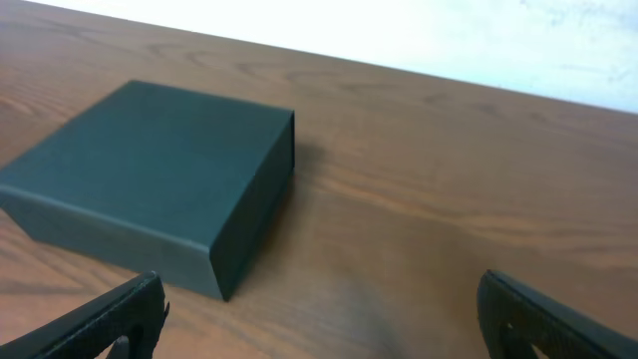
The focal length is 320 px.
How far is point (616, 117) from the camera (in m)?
0.518
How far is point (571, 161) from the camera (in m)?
0.434
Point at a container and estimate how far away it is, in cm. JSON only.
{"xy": [150, 189], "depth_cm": 25.4}
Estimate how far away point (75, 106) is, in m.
0.476
